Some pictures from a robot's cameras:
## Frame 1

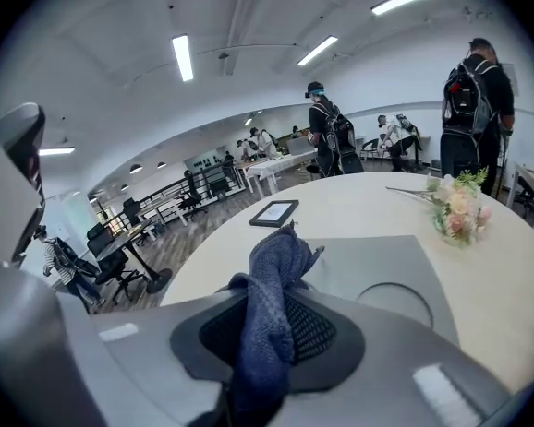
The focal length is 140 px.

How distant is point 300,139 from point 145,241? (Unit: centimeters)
Approximately 401.1 centimeters.

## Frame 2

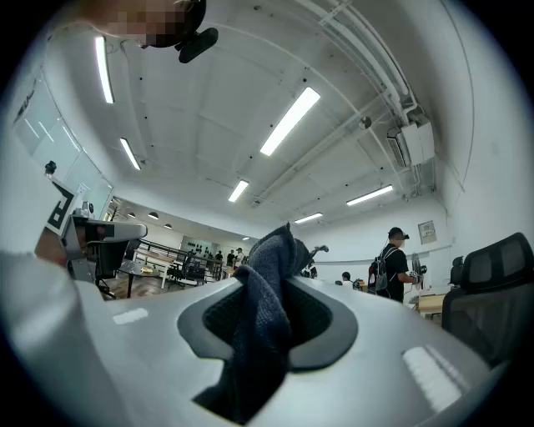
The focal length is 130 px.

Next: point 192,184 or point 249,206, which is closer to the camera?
Should be point 192,184.

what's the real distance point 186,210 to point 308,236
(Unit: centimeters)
Roughly 515.6 centimeters in a straight line.

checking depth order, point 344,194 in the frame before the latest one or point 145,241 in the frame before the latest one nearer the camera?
Point 344,194 in the frame before the latest one sits closer.

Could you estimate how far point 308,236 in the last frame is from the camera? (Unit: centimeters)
Roughly 563.0 centimeters.

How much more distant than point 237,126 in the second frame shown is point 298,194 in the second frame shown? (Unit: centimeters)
173.1 centimeters, approximately.

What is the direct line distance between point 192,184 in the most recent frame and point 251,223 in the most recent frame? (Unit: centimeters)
I'd say 276.2 centimeters.

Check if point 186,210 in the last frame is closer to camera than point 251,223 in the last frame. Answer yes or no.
yes

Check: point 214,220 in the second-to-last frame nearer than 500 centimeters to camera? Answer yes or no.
yes

